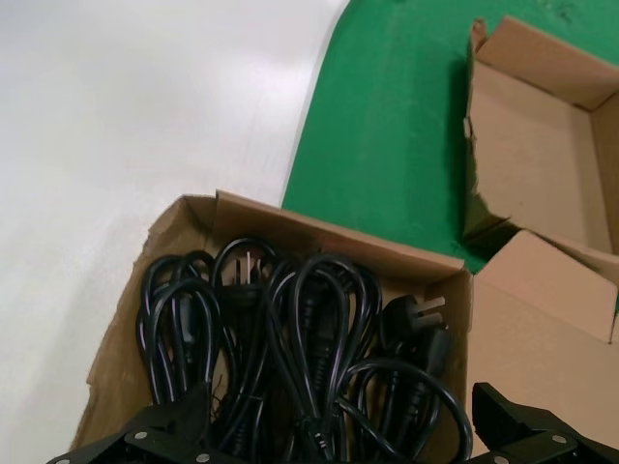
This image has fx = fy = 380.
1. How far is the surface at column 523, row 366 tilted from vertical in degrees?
~76 deg
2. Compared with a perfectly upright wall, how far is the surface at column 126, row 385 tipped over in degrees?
~30 deg
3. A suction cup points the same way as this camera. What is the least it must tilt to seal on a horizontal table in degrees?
~26 deg
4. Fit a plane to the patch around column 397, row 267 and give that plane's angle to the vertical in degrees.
~7 deg
